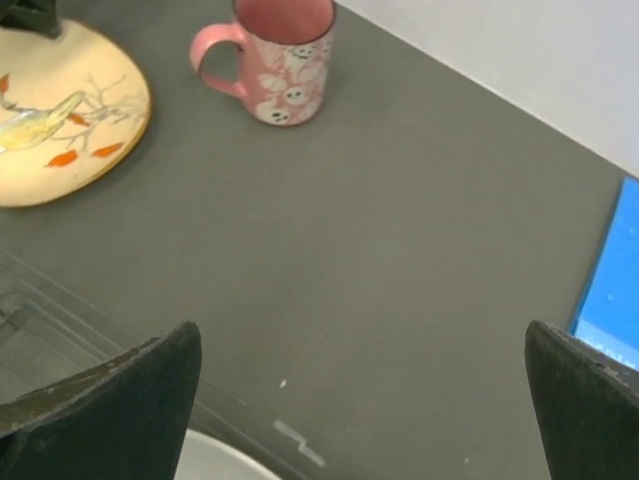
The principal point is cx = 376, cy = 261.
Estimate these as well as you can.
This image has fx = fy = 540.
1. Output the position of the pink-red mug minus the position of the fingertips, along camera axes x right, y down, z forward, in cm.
(-7.7, -23.9, 31.6)
